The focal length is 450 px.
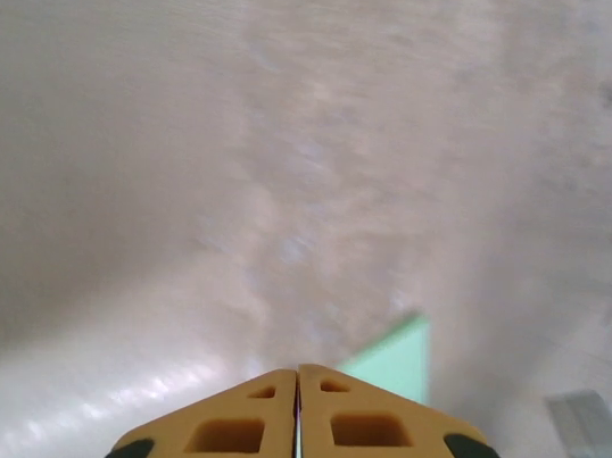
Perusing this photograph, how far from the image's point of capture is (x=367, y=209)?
0.161 m

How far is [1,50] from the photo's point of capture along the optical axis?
0.080 meters

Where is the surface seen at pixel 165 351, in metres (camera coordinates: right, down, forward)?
(-0.038, 0.033, 0.117)

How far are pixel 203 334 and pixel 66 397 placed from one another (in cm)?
3.7

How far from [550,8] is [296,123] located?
17.4cm

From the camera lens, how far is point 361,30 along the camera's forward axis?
14.0 cm

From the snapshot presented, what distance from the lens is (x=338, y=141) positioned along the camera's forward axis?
0.472 ft

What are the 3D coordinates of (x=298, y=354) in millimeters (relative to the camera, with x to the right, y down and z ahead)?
(-3, 43, 152)

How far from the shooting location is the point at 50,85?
0.087m

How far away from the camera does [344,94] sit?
0.141 metres

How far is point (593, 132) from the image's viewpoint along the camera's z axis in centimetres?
30.0

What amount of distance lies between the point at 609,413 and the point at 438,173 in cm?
13.0

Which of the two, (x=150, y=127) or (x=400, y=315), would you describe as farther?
(x=400, y=315)

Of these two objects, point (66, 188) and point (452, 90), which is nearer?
point (66, 188)

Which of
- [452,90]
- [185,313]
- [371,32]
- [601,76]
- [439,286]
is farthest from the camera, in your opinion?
[601,76]

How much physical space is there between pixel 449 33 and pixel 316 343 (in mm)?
129

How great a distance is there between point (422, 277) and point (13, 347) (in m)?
0.153

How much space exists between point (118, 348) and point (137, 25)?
0.076m

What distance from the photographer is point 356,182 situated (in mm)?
154

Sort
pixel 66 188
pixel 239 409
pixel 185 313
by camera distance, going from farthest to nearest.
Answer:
pixel 185 313
pixel 66 188
pixel 239 409

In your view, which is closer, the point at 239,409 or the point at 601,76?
the point at 239,409

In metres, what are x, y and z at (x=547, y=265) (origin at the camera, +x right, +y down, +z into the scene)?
(0.158, 0.024, 0.294)

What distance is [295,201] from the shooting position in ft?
0.450
